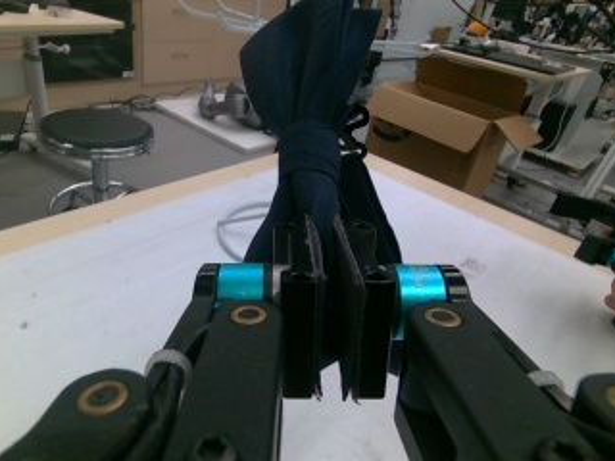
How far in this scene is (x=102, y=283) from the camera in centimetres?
34.1

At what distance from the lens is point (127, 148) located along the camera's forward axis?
112.6 centimetres

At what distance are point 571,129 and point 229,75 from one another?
103.06 inches

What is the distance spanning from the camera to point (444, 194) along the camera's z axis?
0.68 m

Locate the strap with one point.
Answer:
(310, 156)

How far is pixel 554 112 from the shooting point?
297.7cm

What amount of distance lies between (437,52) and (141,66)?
6.149 feet

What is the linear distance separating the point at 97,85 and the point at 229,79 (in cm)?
105.4

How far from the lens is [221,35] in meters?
3.03

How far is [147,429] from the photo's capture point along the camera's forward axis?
0.172 feet

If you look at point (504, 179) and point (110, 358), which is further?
point (504, 179)

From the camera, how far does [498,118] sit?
1804mm

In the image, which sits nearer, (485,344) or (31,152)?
(485,344)

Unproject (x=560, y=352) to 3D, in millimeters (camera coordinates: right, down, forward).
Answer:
(223, 108, 382)

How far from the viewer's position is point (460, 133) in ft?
5.33

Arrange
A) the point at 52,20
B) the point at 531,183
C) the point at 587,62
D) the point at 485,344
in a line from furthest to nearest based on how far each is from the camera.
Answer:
the point at 531,183 → the point at 587,62 → the point at 52,20 → the point at 485,344

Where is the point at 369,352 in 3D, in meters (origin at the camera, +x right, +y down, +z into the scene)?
(0.012, 0.024, 0.082)

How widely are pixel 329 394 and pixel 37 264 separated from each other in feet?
0.88
